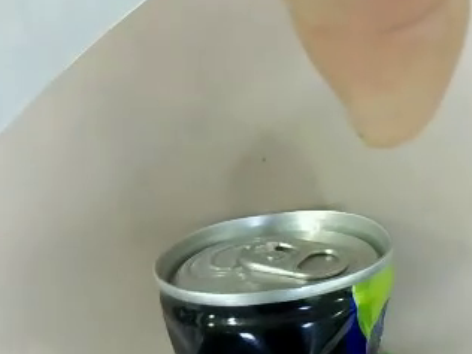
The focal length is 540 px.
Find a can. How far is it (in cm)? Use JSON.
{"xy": [275, 297], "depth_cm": 10.3}
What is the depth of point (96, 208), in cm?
13.4
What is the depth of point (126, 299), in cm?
14.3
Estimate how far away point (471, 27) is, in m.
0.116
